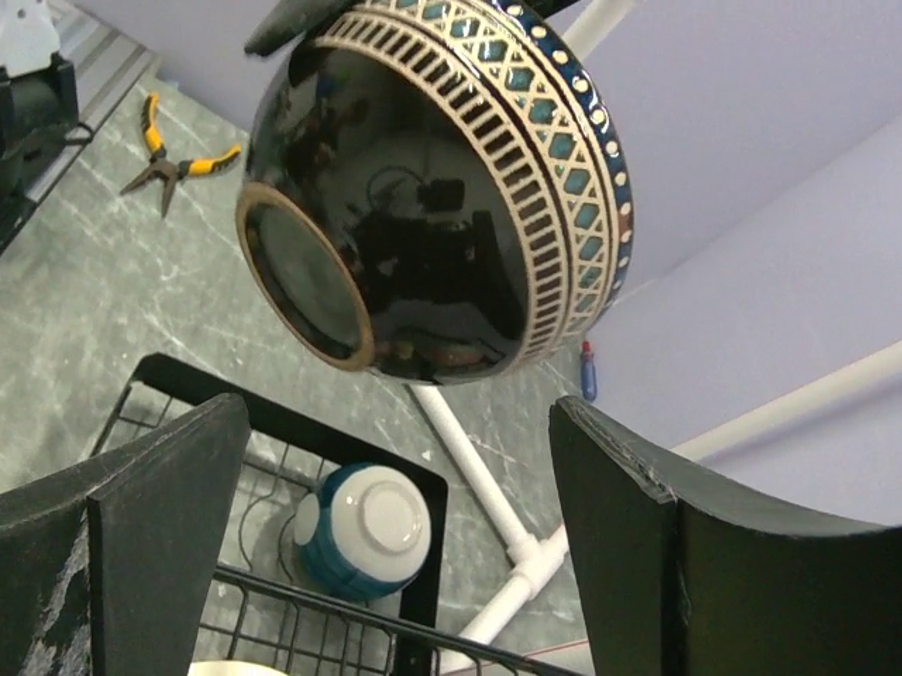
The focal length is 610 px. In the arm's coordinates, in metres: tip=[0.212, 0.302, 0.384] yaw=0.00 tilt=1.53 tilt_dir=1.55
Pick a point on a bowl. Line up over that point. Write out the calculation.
Bowl: at (437, 203)
Spot straight below the gripper: (67, 649)
Gap right in the image: about -0.020 m (measured in the arm's xy plane; from this camera angle, the point appears right of the landing spot)
Gap up in the image: about 0.023 m
Image right, in the arm's axes = (cos(yaw), sin(yaw)) = (cos(0.00), sin(0.00)) = (1.000, 0.000)
Image up, in the arm's axes = (-sin(yaw), cos(yaw)) = (0.000, 1.000)
Move = gap right * image right + gap up * image up = -0.020 * (1.000, 0.000) + 0.023 * (0.000, 1.000) = (-0.020, 0.023) m
New position = tip + move = (0.212, 0.302) + (-0.020, 0.023) = (0.192, 0.325) m
Length of the move = sqrt((-0.020)^2 + 0.023^2) = 0.030 m
Lined up before the move (within 0.02 m)? 0.030 >= 0.02, so no
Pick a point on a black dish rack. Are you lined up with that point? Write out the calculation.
Black dish rack: at (275, 626)
Spot straight below the gripper: (67, 649)
Gap right in the image: about 0.141 m
Gap up in the image: about 0.033 m
Image right, in the arm's axes = (cos(yaw), sin(yaw)) = (cos(0.00), sin(0.00)) = (1.000, 0.000)
Image up, in the arm's axes = (-sin(yaw), cos(yaw)) = (0.000, 1.000)
Move = gap right * image right + gap up * image up = 0.141 * (1.000, 0.000) + 0.033 * (0.000, 1.000) = (0.141, 0.033) m
New position = tip + move = (0.212, 0.302) + (0.141, 0.033) = (0.353, 0.335) m
Length of the move = sqrt(0.141^2 + 0.033^2) = 0.145 m
Lined up (within 0.02 m)? 0.145 >= 0.02, so no
